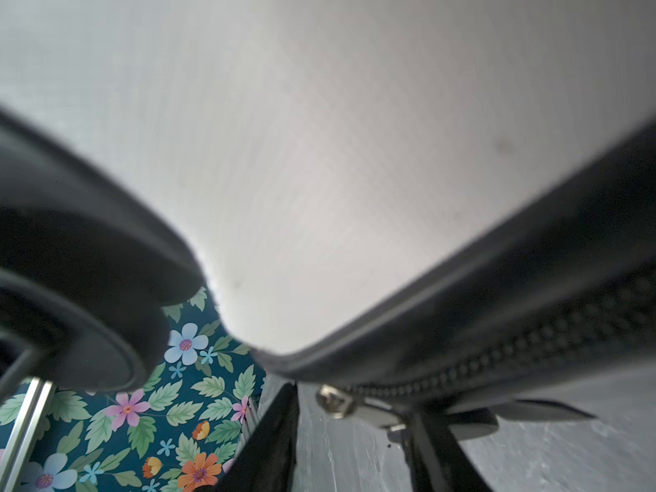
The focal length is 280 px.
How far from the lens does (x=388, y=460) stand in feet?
0.89

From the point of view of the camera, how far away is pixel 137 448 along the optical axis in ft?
2.03

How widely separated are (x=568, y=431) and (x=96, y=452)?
0.79m

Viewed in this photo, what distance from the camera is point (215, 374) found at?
67.9cm

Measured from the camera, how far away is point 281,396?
3.35 inches

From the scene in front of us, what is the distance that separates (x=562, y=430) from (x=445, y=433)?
0.15m

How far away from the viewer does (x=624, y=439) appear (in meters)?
0.13

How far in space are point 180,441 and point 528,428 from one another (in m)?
0.72

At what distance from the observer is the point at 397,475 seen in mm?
257

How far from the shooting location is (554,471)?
6.10 inches

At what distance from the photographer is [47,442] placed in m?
0.56

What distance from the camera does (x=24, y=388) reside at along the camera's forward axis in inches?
21.24

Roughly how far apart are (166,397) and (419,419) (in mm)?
728

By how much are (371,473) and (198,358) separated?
512 mm

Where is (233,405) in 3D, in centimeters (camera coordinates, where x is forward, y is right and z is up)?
(69.3, -22.5, -36.0)

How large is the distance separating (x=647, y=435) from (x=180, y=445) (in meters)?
0.78

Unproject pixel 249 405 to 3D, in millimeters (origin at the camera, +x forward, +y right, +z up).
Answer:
(694, -186, -362)

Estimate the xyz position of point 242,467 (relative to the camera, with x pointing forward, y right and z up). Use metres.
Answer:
(0.062, -0.018, -0.045)
